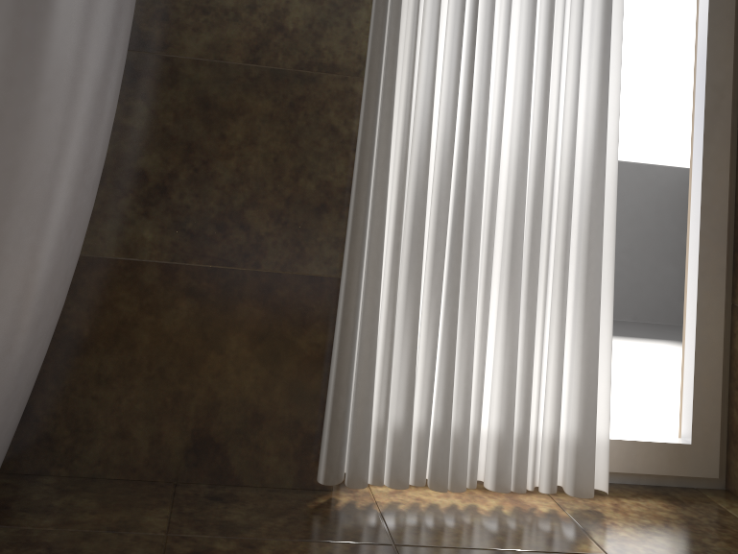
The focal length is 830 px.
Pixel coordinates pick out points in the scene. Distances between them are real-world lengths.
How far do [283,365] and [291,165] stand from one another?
342 mm

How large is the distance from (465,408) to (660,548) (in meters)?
0.36

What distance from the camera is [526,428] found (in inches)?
60.8

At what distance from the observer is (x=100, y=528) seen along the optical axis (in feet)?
4.27

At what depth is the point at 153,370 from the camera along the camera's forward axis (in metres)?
1.47

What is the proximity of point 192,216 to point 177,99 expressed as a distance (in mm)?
206

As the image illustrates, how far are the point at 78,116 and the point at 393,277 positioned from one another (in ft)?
2.03

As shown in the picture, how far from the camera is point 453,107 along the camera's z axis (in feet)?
4.77

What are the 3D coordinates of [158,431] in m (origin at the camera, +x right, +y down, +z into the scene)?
(-0.35, 0.25, 1.49)

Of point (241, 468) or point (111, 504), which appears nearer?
point (111, 504)

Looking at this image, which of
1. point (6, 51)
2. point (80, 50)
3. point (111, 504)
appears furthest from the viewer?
point (111, 504)

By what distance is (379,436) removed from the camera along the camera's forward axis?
59.0 inches

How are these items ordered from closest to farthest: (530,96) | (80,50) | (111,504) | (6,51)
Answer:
1. (6,51)
2. (80,50)
3. (111,504)
4. (530,96)

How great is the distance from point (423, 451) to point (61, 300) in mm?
659

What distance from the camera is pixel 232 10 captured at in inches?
55.8

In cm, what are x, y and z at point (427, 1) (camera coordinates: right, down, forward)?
(11, -48, 143)

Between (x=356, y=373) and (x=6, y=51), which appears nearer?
(x=6, y=51)

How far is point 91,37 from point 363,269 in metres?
0.62

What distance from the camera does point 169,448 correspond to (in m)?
1.50

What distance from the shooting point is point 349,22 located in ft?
4.77

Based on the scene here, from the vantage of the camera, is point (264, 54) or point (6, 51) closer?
point (6, 51)

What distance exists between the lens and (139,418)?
1.48 meters

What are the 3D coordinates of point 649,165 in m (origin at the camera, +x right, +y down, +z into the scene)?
(1.45, -0.57, 4.32)
